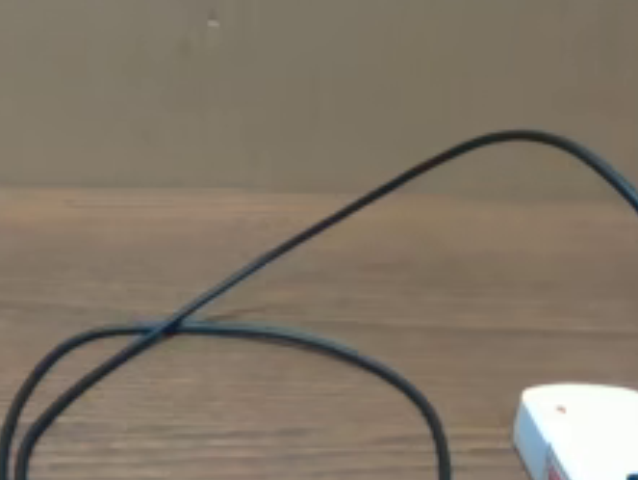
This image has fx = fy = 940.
> Judging from the image, how far is point <529, 10> from point <469, 279>?
A: 0.264 m
B: 0.128 m
C: 0.379 m
D: 0.184 m
D
> Looking at this photo, what's the depth of point <469, 279>?
A: 0.163 m
B: 0.551 m
C: 0.245 m
D: 0.367 m
B
> Is it the case that point <304, 307> lies farther from the camera than point <529, 10>?
A: No
B: Yes
A
> What depth would a depth sensor at the camera report for point <440, 33>?
A: 0.315 m
B: 0.613 m
B
> Estimate the distance that separates point <497, 39> and point <440, 33>.
A: 0.037 m
B: 0.068 m
A
> Does the camera see point <497, 39> from a shorter distance than point <440, 360>?
A: Yes
B: No
B
